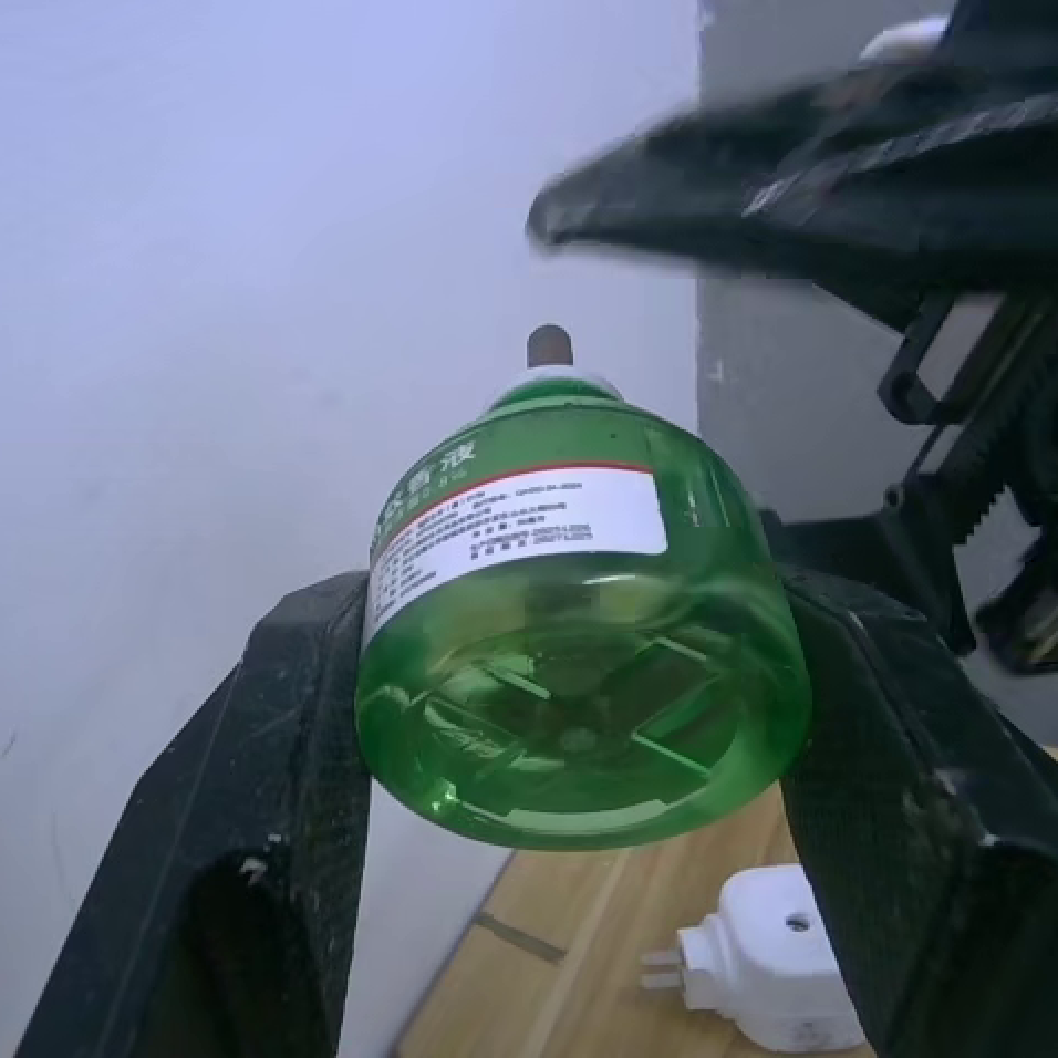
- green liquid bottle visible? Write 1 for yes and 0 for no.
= 1
